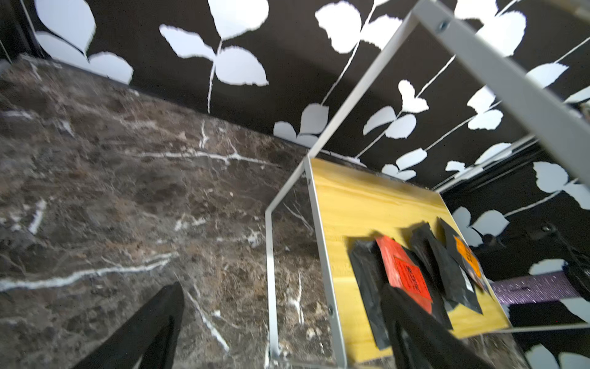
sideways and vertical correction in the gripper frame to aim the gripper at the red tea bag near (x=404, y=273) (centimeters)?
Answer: Right by 12.3 cm / down by 9.6 cm.
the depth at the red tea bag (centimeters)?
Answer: Approx. 22.1 cm.
